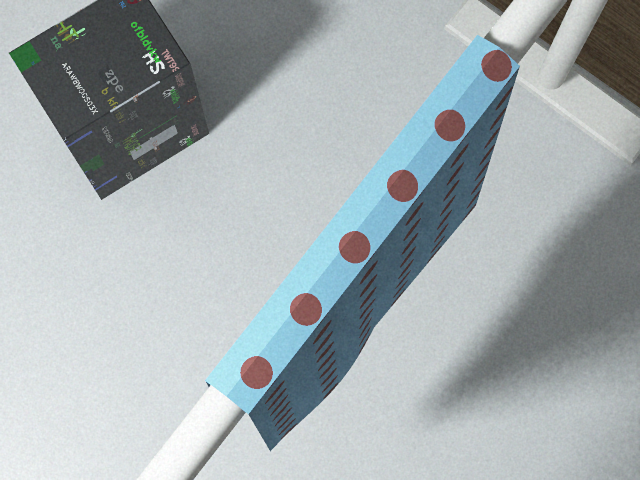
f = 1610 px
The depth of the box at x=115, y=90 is 945mm.
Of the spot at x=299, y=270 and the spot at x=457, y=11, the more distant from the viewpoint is the spot at x=457, y=11.
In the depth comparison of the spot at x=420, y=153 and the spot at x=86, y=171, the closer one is the spot at x=420, y=153.
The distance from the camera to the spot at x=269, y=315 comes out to 665mm.
